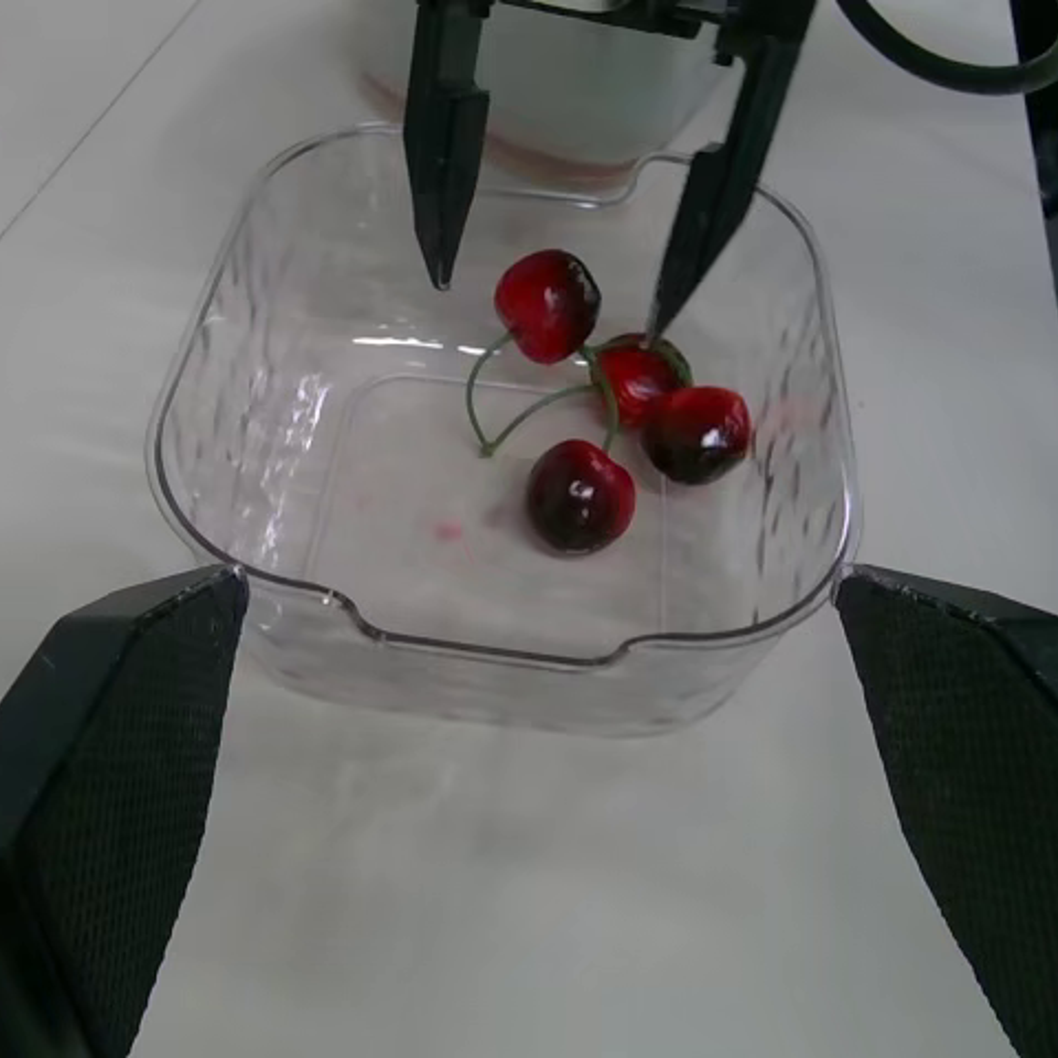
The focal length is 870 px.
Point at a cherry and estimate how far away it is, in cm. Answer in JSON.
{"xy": [580, 497], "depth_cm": 23.8}
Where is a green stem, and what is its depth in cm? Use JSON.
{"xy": [488, 450], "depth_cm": 27.4}
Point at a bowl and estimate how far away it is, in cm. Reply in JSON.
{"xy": [316, 463], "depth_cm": 26.9}
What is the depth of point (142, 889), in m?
0.071
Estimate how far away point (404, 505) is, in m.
0.263
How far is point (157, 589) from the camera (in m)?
0.088
